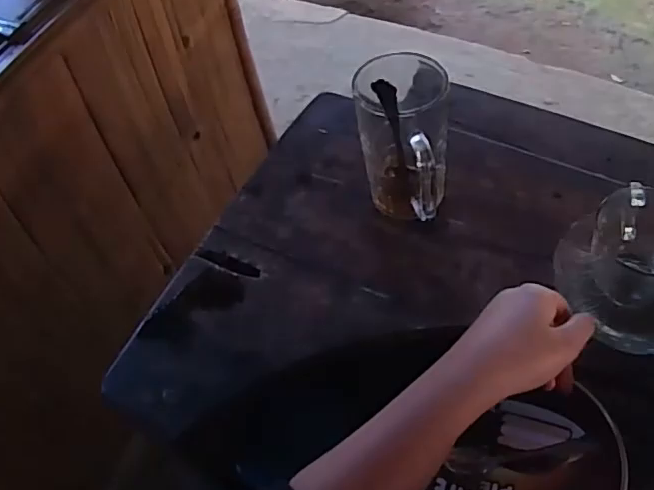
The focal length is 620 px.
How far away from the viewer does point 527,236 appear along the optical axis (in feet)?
1.648

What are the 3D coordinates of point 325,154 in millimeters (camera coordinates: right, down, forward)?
(-3, -87, 598)

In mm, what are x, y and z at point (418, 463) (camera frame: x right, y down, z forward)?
(51, 136, 366)

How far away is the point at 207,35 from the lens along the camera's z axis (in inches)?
51.80

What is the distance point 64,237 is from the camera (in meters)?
1.192

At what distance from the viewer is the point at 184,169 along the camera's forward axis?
141.6cm

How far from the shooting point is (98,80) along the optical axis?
3.663 feet

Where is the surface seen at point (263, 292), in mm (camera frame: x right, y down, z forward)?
(-54, 39, 514)

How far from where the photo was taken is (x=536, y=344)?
36.9cm

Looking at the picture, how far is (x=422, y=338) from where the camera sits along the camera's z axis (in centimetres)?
46.7

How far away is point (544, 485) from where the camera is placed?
0.428 metres

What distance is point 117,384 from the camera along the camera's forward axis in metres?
0.486
